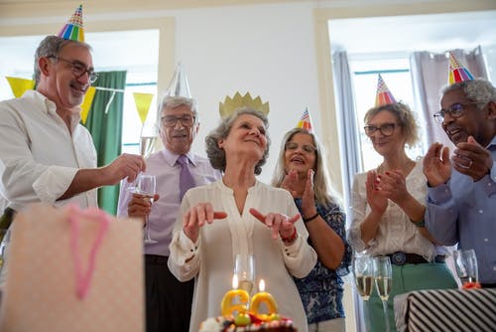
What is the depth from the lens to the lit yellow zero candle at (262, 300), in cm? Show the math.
Opposite edges: (262, 279), (262, 320)
Actual span across the line of sight ≈ 8.7 cm
Apparent span = 320 − 279 = 41 px
Focal length ≈ 440 px
Distance = focal length × actual span ÷ apparent span = 440 × 8.7 ÷ 41 = 93.4 cm
